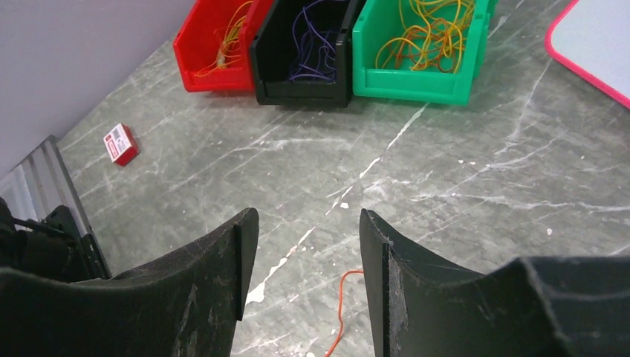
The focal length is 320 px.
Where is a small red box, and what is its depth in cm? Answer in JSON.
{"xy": [119, 140], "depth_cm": 49.0}
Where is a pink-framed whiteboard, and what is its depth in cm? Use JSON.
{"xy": [587, 39], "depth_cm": 29.1}
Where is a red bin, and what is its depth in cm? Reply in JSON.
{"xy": [197, 41], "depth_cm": 47.2}
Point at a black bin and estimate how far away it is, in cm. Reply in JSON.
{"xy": [331, 14], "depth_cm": 41.7}
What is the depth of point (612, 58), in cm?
27.5
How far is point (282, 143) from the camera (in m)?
0.399
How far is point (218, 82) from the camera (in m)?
0.441
